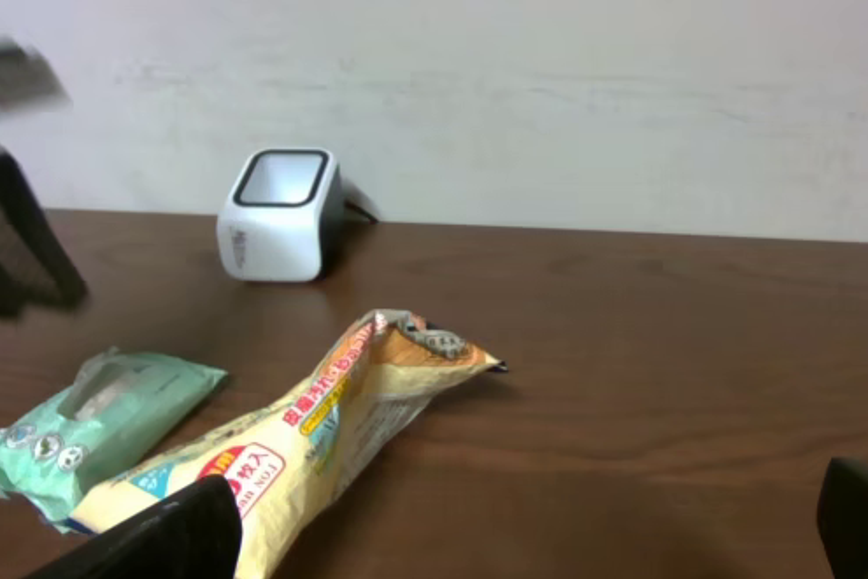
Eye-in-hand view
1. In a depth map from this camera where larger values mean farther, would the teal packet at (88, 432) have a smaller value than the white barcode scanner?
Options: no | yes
yes
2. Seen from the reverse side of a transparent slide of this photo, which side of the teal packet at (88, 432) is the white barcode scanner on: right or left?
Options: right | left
left
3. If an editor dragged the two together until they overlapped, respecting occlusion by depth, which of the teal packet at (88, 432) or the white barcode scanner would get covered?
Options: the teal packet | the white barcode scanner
the white barcode scanner
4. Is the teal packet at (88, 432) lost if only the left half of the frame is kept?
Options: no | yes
no
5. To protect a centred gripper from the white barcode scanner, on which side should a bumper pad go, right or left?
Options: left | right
left
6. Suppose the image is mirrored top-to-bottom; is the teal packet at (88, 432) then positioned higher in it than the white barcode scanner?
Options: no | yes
yes
